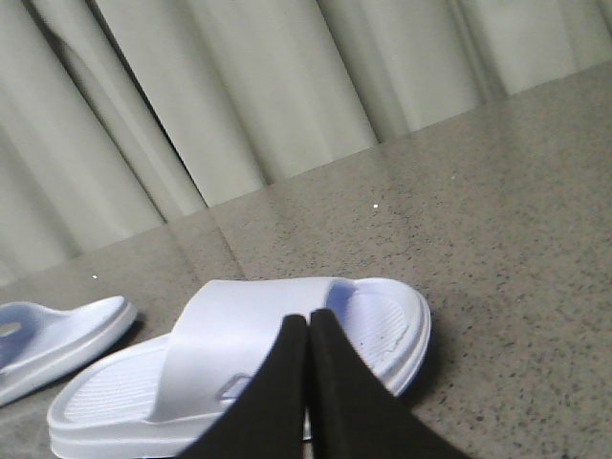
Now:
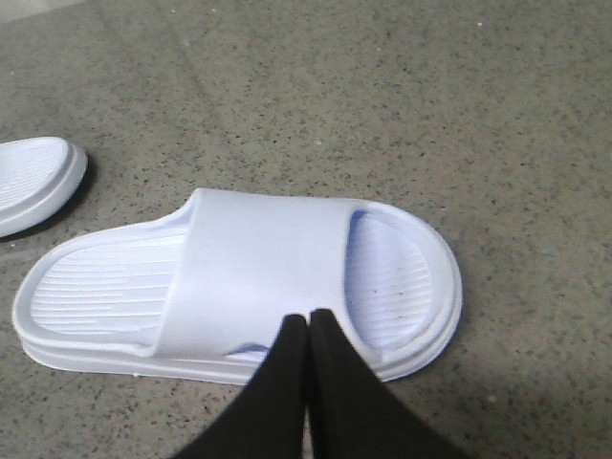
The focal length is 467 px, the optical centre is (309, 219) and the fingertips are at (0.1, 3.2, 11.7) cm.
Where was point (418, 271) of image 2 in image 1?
[395, 317]
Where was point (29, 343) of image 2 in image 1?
[54, 433]
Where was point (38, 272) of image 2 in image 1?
[78, 381]
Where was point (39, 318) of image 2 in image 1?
[70, 415]
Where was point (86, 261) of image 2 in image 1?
[117, 372]
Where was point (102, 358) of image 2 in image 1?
[114, 436]
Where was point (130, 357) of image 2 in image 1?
[137, 429]
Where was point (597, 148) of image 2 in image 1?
[554, 226]
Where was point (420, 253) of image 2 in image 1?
[396, 303]
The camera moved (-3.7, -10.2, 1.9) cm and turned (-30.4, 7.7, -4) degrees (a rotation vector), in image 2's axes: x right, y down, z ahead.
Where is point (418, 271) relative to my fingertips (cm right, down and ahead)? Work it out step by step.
Match in image 1: (395, 317)
Lens distortion: small
With the camera's turn undone = (395, 317) rotated by (30.4, -7.7, 4) degrees = (333, 66)
Parallax in y = 66 - 271 = -205 px
Pixels from centre = 66 - 219 = -153 px
Depth = (focal length · move down - pixels from centre · move ahead) / parallax = (467 · (-10.2) - (-153) · 1.9) / (-205) = (-4763.4 - (-290.7)) / (-205) = -4472.7 / (-205) = 21.8 cm
Right of the camera = (x - centre x) · depth / focal length = (418 - 309) · 21.8 / 467 = 5.1 cm
Down from the camera = (y - centre y) · depth / focal length = (271 - 219) · 21.8 / 467 = 2.4 cm
From the fingertips = (right, down, depth) - fingertips = (5.1, 2.4, 21.8) - (0.1, 3.2, 11.7) = (5.0, -0.8, 10.1) cm
Between the fingers? no
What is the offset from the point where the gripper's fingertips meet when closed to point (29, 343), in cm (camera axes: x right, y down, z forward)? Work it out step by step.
Match in image 1: (54, 433)
Lens distortion: small
With the camera's turn undone = (54, 433) rotated by (30.4, -7.7, 4) degrees = (-15, 158)
Parallax in y = 158 - 343 = -185 px
Pixels from centre = 158 - 219 = -61 px
Depth = (focal length · move down - pixels from centre · move ahead) / parallax = (467 · (-10.2) - (-61) · 1.9) / (-185) = (-4763.4 - (-115.9)) / (-185) = -4647.5 / (-185) = 25.1 cm
Right of the camera ≈ -14.9 cm
Down from the camera ≈ 6.6 cm
From the fingertips = (right, down, depth) - fingertips = (-14.9, 6.6, 25.1) - (0.1, 3.2, 11.7) = (-15.0, 3.4, 13.4) cm
Between the fingers? no
